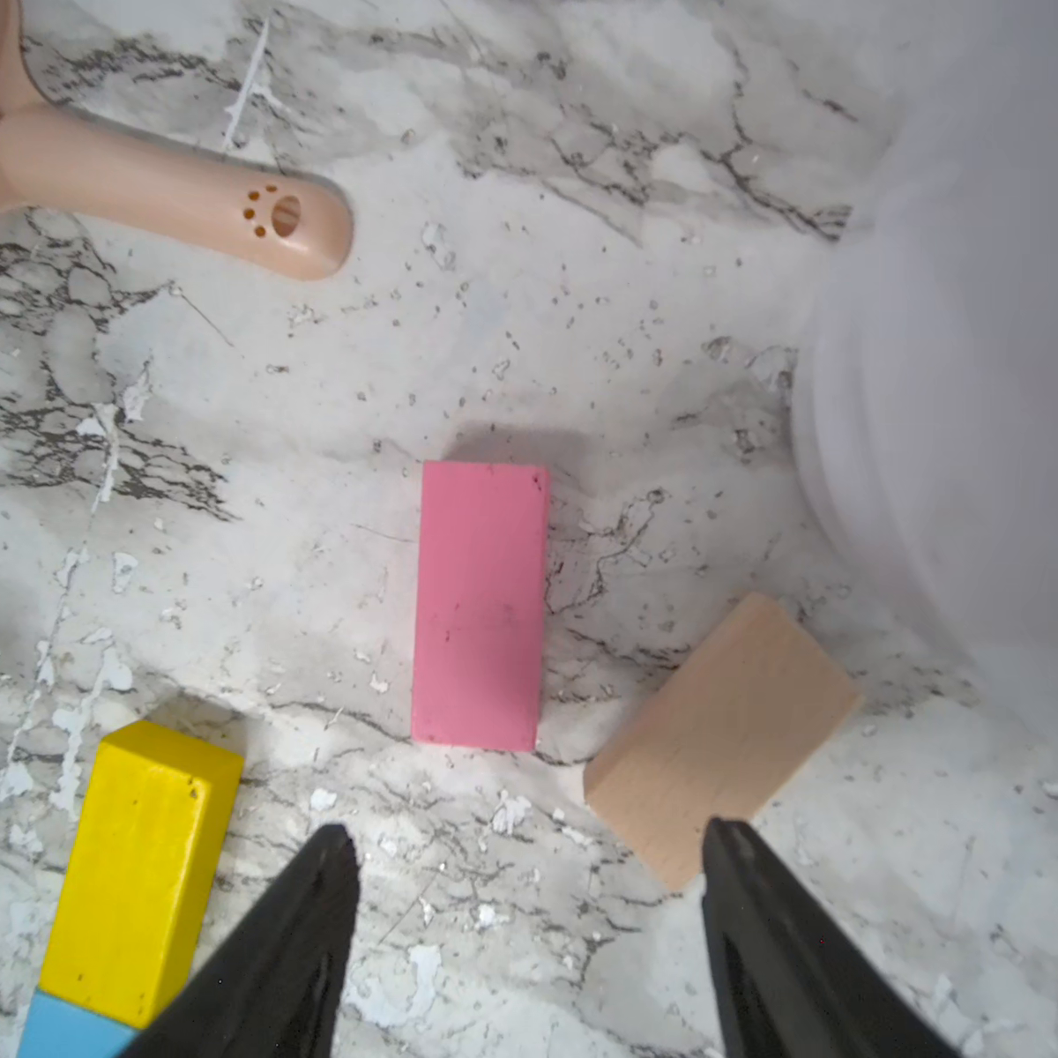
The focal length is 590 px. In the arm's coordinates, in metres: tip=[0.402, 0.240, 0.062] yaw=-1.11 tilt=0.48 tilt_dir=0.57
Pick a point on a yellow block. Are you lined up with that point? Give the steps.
Yellow block: pixel (162, 780)
Going straight down, the gripper lands at: (531, 746)
Offset right in the picture ≈ -0.086 m
Offset up in the picture ≈ -0.005 m
Picture right, in the arm's axes = (cos(yaw), sin(yaw)) = (cos(-1.11), sin(-1.11)) = (0.445, -0.896)
Picture up, in the arm's axes = (-sin(yaw), cos(yaw)) = (0.896, 0.445)
Move = offset right × picture right + offset up × picture up = -0.086 × (0.445, -0.896) + (-0.005) × (0.896, 0.445) = (-0.043, 0.075) m
Target = tip + move = (0.402, 0.240) + (-0.043, 0.075) = (0.359, 0.315) m
Length of the move = √((-0.043)² + 0.075²) = 0.086 m
Lined up (within 0.02 m)? 0.086 ≥ 0.02, so no
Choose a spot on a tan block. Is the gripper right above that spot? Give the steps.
Tan block: pixel (756, 699)
Going straight down, the gripper lands at: (531, 746)
Offset right in the picture ≈ 0.050 m
Offset up in the picture ≈ 0.016 m
Picture right, in the arm's axes = (cos(yaw), sin(yaw)) = (cos(-1.11), sin(-1.11)) = (0.445, -0.896)
Picture up, in the arm's axes = (-sin(yaw), cos(yaw)) = (0.896, 0.445)
Move = offset right × picture right + offset up × picture up = 0.050 × (0.445, -0.896) + 0.016 × (0.896, 0.445) = (0.037, -0.038) m
Target = tip + move = (0.402, 0.240) + (0.037, -0.038) = (0.439, 0.202) m
Length of the move = √(0.037² + (-0.038)²) = 0.053 m
Lined up (within 0.02 m)? 0.053 ≥ 0.02, so no
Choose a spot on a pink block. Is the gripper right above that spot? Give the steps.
Pink block: pixel (486, 504)
Going straight down, the gripper lands at: (531, 746)
Offset right in the picture ≈ -0.010 m
Offset up in the picture ≈ 0.056 m
Picture right, in the arm's axes = (cos(yaw), sin(yaw)) = (cos(-1.11), sin(-1.11)) = (0.445, -0.896)
Picture up, in the arm's axes = (-sin(yaw), cos(yaw)) = (0.896, 0.445)
Move = offset right × picture right + offset up × picture up = -0.010 × (0.445, -0.896) + 0.056 × (0.896, 0.445) = (0.046, 0.034) m
Target = tip + move = (0.402, 0.240) + (0.046, 0.034) = (0.448, 0.274) m
Length of the move = √(0.046² + 0.034²) = 0.057 m
Lined up (within 0.02 m)? 0.057 ≥ 0.02, so no
